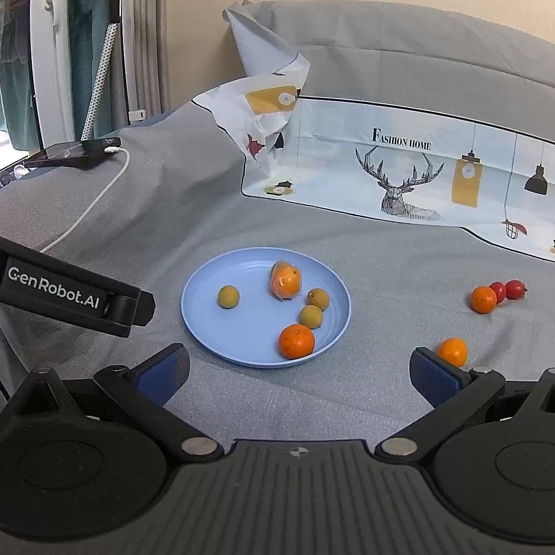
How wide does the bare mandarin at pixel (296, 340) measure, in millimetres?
Around 37 millimetres
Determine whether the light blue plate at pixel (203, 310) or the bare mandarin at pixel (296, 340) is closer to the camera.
The bare mandarin
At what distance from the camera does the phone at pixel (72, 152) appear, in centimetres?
Around 35.0 centimetres
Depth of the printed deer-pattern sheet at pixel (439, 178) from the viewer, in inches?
Around 26.0 inches
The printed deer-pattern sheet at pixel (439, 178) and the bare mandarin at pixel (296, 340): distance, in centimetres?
Around 51.3 centimetres
